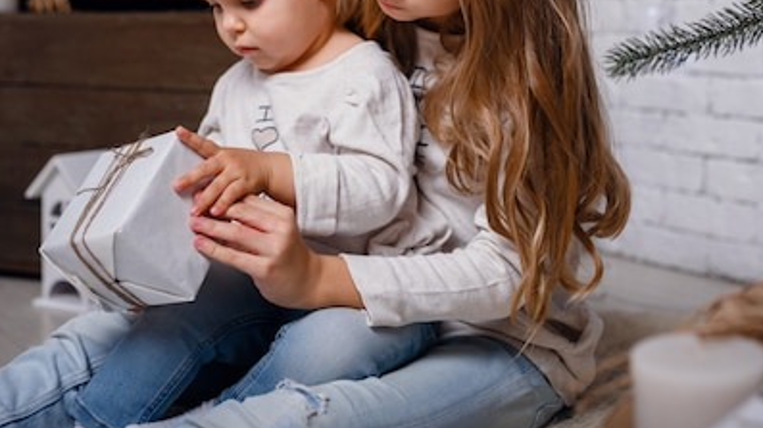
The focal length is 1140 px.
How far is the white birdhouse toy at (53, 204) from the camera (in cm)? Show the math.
Edge pixels: (68, 152), (48, 309)
True size ≈ 24.3 cm
Apparent size = √((68 − 48)² + (309 − 152)²) = 158 px
Distance from the camera = focal length × true size ÷ apparent size = 1140 × 24.3 ÷ 158 = 175.3 cm
